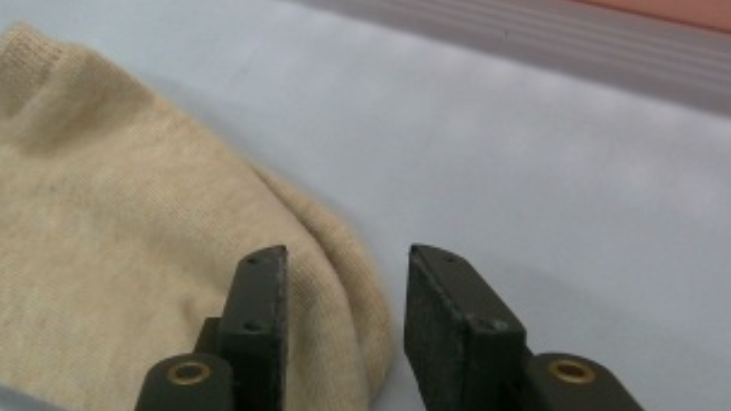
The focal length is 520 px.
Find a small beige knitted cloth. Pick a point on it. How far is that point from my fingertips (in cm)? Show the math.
Where the fingertips would meet: pixel (347, 292), depth ~ 11.2 cm
Small beige knitted cloth: pixel (44, 236), depth ~ 14.3 cm
Ahead = object depth - fingertip depth = 14.3 - 11.2 = 3.1 cm
Right of the fingertips ~ -8.1 cm
Down from the fingertips ~ -1.3 cm
Straight-line distance = sqrt(ahead**2 + right**2 + down**2) = sqrt(3.1**2 + (-8.1)**2 + (-1.3)**2) = 8.8 cm
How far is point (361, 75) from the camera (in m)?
0.16
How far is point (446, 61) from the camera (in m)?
0.16
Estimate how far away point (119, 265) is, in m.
0.13
